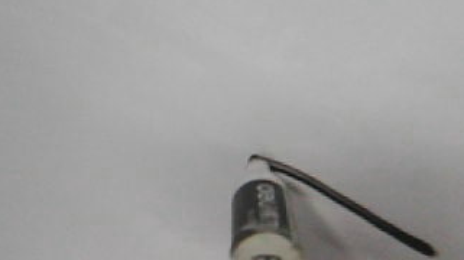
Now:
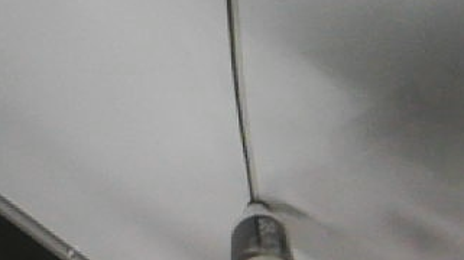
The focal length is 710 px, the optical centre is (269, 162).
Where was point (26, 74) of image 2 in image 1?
out of view
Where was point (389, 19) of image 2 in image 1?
out of view
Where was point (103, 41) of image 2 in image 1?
out of view
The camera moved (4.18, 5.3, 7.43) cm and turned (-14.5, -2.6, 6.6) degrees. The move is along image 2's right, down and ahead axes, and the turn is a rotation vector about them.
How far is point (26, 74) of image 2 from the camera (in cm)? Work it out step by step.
In image 1: out of view, so can't triangulate
Estimated depth ~ 26.1 cm
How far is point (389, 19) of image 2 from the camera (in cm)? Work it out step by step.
In image 1: out of view, so can't triangulate
Estimated depth ~ 14.5 cm
